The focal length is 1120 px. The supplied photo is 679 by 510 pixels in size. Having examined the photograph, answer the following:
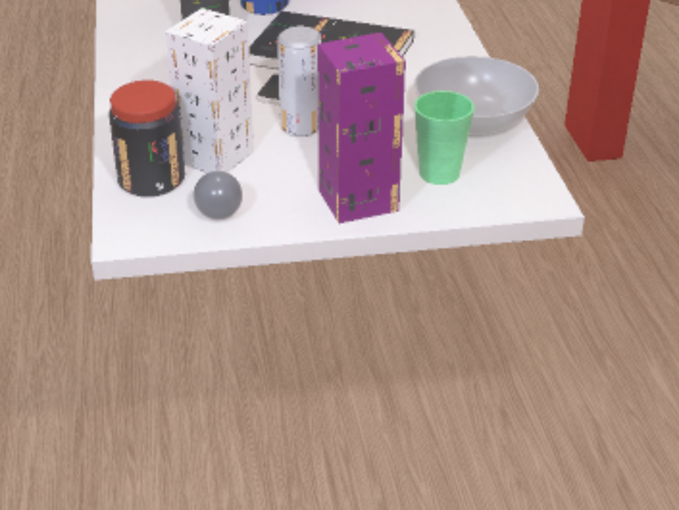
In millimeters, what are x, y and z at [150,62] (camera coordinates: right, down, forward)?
(-269, -277, 1590)

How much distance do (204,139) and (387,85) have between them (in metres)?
0.255

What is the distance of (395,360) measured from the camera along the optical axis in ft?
8.033

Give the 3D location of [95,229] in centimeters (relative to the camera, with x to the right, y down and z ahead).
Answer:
(-28.1, -2.8, 128.0)

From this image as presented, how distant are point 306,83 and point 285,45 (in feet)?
0.187

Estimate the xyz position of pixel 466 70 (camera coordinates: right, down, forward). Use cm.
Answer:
(16.3, -24.1, 149.6)

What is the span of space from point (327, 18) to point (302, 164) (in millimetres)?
358

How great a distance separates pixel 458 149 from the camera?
52.10 inches

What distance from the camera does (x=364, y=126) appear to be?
1222 millimetres

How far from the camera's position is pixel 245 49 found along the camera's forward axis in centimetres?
130.8

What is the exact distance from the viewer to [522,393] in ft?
7.823

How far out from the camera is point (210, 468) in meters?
2.203

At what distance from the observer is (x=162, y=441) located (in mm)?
2252

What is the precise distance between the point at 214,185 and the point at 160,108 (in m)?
0.109

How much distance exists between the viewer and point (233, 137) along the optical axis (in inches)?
53.31

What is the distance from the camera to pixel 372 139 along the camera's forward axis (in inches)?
48.68
